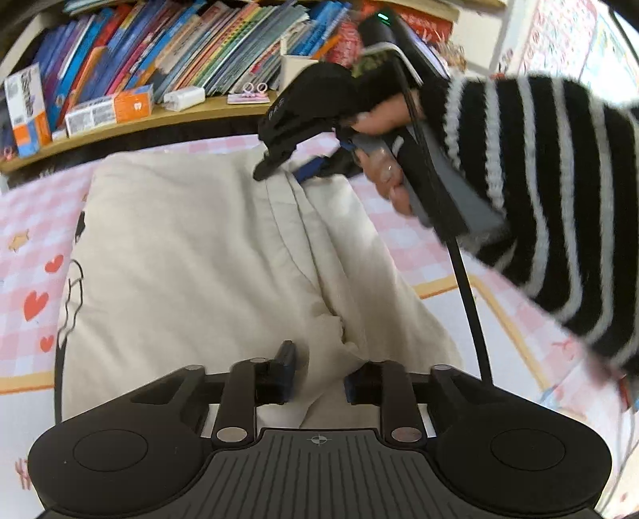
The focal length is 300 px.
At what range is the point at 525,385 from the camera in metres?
0.180

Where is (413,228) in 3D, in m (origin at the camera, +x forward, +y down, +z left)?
(0.289, -0.047, -0.094)

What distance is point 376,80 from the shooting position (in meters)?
0.154

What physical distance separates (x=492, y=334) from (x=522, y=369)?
0.041 m

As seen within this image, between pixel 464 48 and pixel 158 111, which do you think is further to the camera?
pixel 464 48

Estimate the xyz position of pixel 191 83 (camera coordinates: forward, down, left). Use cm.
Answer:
(37.8, -30.9, 20.7)

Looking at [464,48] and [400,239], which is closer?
[400,239]

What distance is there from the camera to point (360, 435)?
6.1 cm

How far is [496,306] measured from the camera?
0.232m

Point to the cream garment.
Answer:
[180,248]

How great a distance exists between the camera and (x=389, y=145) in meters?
0.173

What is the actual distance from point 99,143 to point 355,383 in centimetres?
48.9

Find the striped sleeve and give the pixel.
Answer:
[558,192]

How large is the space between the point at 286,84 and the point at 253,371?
0.448 meters

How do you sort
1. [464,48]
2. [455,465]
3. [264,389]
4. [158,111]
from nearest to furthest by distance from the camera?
1. [455,465]
2. [264,389]
3. [158,111]
4. [464,48]

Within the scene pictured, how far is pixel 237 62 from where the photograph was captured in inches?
14.93

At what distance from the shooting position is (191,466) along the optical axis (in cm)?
4.7

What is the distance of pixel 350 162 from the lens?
264 millimetres

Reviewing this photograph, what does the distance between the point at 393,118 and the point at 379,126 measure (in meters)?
0.012
